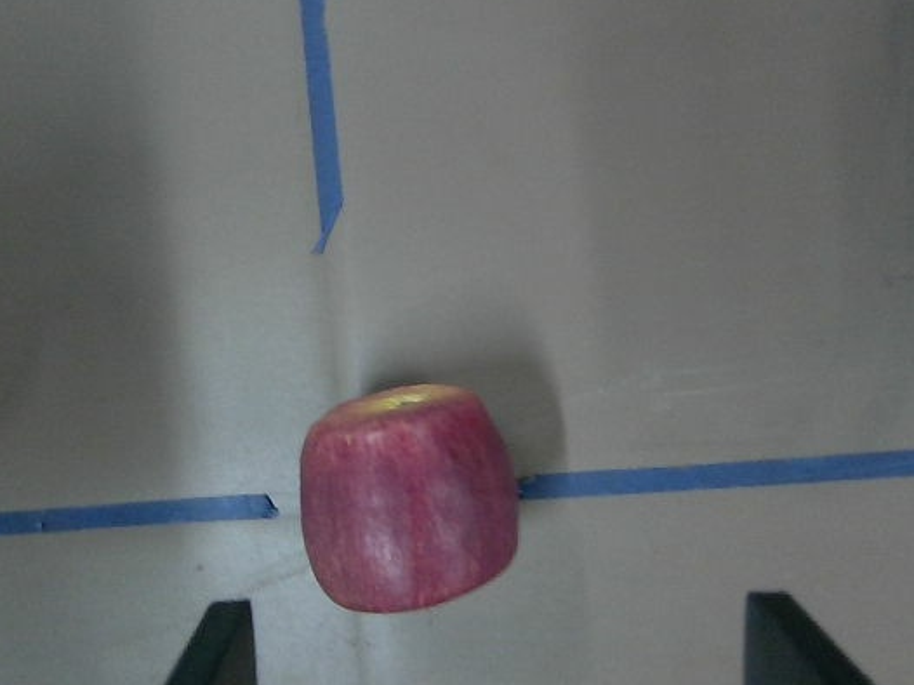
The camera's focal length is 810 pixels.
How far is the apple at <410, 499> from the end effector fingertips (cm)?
approx. 10.1 cm
